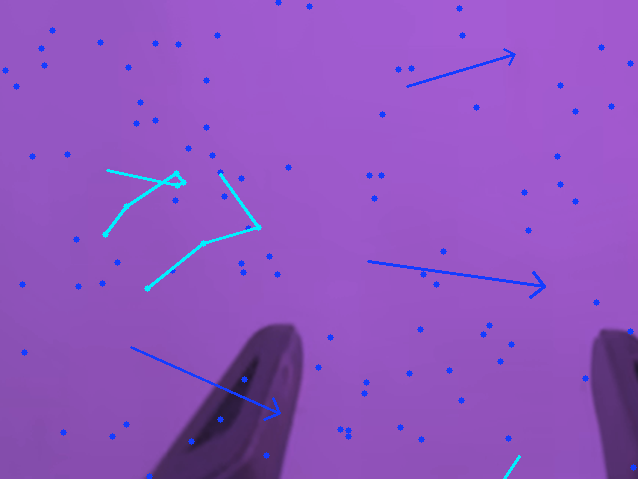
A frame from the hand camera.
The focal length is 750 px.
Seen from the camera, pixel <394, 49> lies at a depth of 0.569 m.
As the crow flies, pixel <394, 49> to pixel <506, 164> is 0.122 m.
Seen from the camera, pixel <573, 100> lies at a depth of 0.544 m.
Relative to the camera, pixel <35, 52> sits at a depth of 0.650 m.
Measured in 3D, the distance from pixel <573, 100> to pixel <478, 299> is 0.184 m.
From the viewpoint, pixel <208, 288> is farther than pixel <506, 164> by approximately 0.113 m.
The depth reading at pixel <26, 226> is 0.713 m.
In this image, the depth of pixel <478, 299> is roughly 0.624 m.
